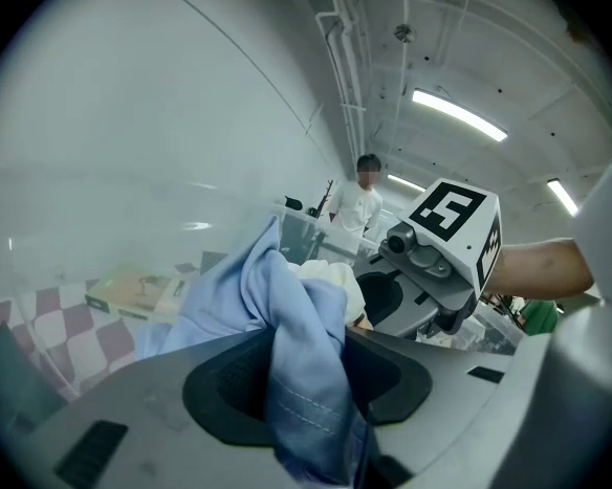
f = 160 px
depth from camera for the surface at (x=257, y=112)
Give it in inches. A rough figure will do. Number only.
48
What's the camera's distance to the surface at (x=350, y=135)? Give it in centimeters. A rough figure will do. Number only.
266
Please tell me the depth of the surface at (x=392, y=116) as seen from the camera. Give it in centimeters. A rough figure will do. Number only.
268
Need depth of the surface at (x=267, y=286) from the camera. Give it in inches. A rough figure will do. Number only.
4
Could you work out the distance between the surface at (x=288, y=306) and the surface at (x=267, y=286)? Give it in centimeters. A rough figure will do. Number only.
2
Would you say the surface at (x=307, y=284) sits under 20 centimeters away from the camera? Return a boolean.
True
